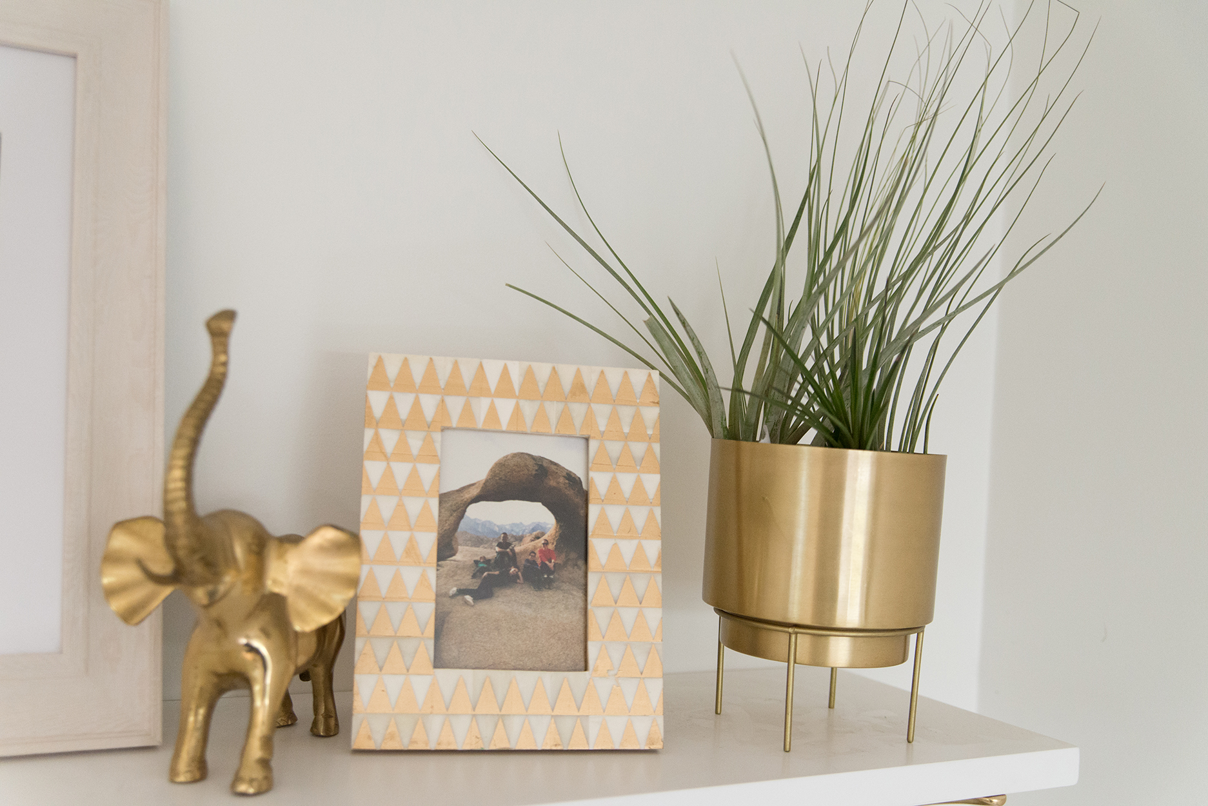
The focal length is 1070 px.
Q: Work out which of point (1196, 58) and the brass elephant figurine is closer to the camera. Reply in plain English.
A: Should be the brass elephant figurine.
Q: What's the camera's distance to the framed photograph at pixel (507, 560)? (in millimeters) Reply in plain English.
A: Its depth is about 543 millimetres.
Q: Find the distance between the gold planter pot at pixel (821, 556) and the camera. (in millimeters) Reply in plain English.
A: That's 536 millimetres.
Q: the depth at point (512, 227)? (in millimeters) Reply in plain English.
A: Maybe 656 millimetres.
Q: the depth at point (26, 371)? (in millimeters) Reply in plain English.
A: Estimated at 505 millimetres.
